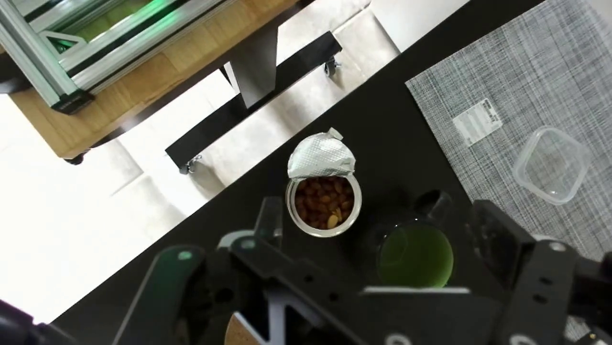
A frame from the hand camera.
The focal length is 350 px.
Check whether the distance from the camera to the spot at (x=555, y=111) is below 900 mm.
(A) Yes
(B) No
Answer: (A)
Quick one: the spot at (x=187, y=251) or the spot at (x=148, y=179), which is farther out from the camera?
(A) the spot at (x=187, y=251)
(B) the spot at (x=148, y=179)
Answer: (B)
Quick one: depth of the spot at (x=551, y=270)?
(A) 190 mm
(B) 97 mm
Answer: (B)
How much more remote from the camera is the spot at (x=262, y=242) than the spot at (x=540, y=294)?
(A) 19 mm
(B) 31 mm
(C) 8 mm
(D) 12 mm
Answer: (B)
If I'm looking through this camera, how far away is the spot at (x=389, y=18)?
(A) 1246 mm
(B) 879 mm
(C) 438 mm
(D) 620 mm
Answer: (A)
